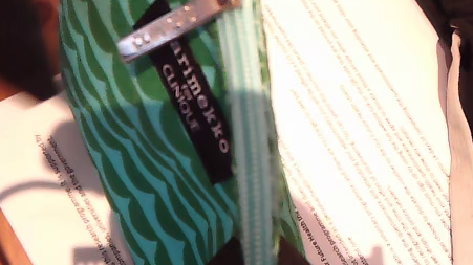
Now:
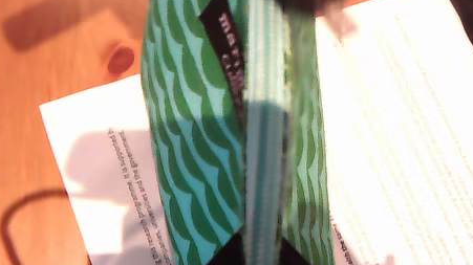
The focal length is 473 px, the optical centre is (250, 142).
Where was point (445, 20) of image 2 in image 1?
out of view
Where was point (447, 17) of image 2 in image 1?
out of view
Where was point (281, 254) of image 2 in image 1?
on the gripper
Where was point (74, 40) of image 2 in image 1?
out of view
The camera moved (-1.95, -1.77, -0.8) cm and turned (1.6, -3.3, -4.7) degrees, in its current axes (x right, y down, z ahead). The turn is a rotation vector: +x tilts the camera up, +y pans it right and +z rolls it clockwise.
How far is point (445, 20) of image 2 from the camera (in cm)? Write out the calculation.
Same point in image 1: out of view, so can't triangulate
Depth by eye ≈ 28.3 cm
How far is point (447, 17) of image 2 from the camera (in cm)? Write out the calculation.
Same point in image 1: out of view, so can't triangulate
Depth by eye ≈ 28.4 cm
